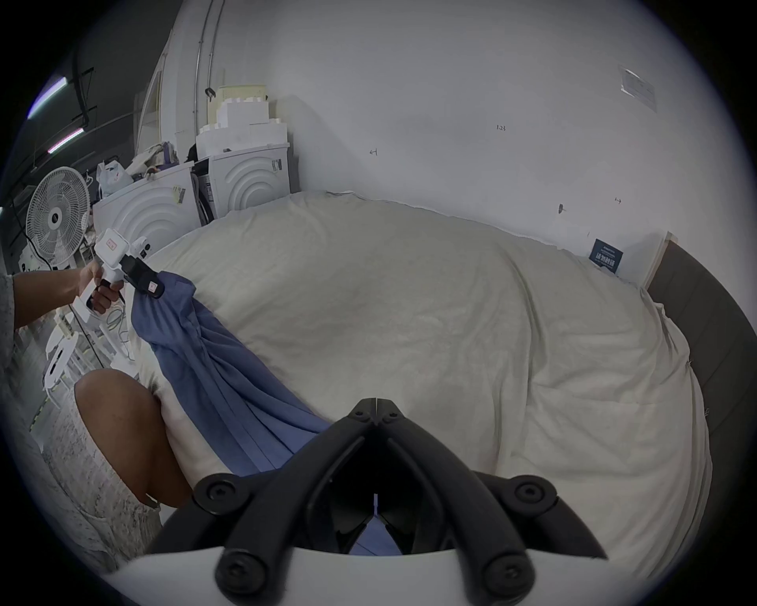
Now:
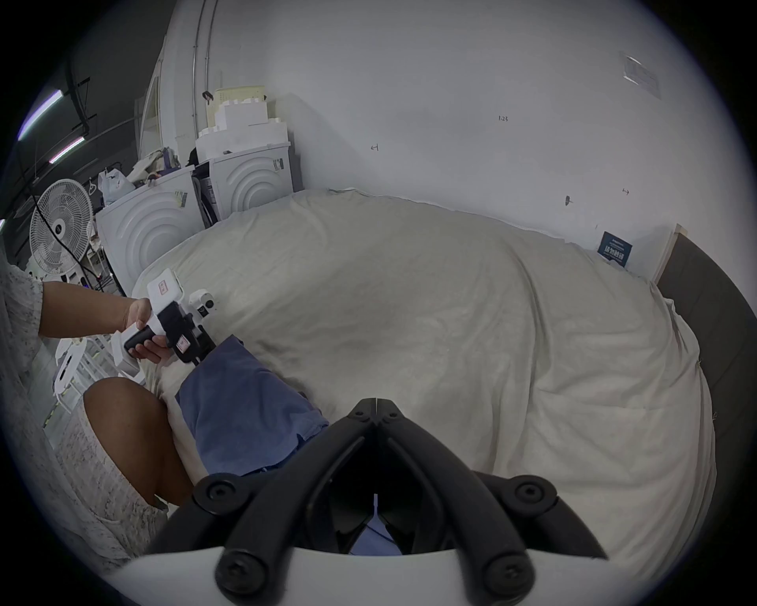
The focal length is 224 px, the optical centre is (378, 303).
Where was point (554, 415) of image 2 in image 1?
[552, 408]
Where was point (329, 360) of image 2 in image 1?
[332, 355]
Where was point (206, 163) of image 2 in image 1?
[205, 160]
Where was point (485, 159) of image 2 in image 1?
[482, 167]
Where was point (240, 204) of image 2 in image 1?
[237, 203]
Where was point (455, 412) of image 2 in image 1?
[458, 405]
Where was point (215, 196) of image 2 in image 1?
[213, 194]
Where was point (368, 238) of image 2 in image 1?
[368, 240]
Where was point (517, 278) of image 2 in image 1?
[512, 281]
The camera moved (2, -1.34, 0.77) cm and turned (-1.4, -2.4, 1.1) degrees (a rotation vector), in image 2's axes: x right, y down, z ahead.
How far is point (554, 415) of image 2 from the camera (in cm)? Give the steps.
Match in image 1: (552, 408)
Lens distortion: too large to triangulate
Depth by eye ≈ 22.0 cm
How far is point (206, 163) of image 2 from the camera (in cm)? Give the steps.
Match in image 1: (205, 160)
Lens distortion: too large to triangulate
Depth by eye ≈ 79.8 cm
